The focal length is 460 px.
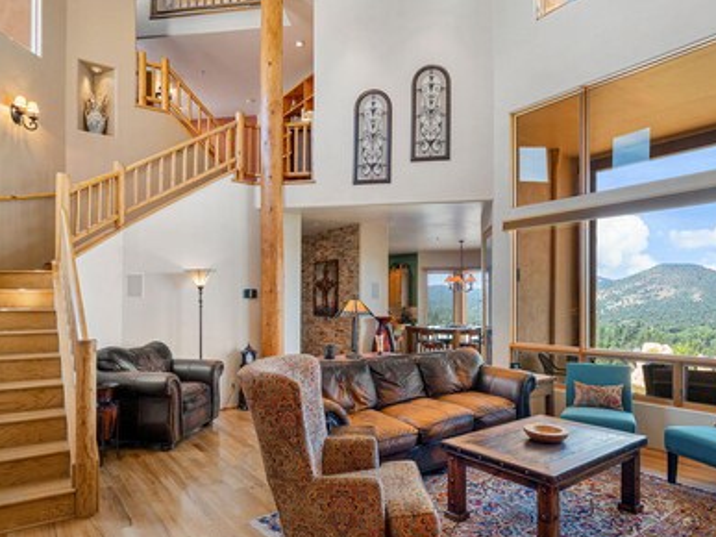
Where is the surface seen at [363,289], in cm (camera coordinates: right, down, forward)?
(9, 40, 810)

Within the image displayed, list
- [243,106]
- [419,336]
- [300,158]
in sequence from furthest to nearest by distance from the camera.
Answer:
[243,106] > [419,336] > [300,158]

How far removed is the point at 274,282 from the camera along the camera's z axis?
610cm

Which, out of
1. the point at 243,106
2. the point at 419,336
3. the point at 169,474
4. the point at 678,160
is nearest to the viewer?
the point at 169,474

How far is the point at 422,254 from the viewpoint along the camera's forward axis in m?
12.5

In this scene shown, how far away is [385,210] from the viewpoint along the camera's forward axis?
6814 mm

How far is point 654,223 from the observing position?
15.6 feet

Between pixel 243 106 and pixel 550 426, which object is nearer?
pixel 550 426

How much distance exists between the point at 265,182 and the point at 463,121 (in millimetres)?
2684

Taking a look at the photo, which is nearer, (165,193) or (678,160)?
(678,160)

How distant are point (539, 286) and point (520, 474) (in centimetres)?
339

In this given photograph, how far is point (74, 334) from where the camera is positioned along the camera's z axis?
3372mm

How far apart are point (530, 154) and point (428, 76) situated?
5.66 feet

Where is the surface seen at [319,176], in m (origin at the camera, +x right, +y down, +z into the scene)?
(-0.54, -1.24, 6.53)

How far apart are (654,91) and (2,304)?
6.64 meters

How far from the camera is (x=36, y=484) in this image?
295 centimetres

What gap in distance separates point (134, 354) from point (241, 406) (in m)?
1.64

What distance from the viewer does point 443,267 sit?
1243 cm

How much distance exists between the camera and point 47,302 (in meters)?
4.47

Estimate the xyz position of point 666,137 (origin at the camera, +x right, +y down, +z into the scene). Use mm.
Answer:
(2975, -1236, 4613)

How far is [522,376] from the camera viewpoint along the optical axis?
454 cm

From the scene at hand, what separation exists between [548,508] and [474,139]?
4695 mm
